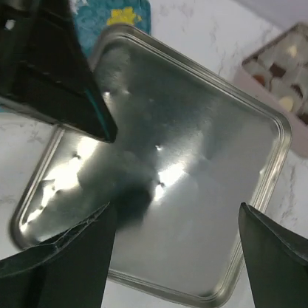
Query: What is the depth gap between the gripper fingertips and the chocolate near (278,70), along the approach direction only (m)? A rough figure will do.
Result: About 0.37m.
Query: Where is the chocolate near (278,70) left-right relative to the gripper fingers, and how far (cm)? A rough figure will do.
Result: Right: 17cm.
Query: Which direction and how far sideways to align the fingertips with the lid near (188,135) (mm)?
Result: Right: 10mm.
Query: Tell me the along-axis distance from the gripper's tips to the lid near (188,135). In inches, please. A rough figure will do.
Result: About 4in.
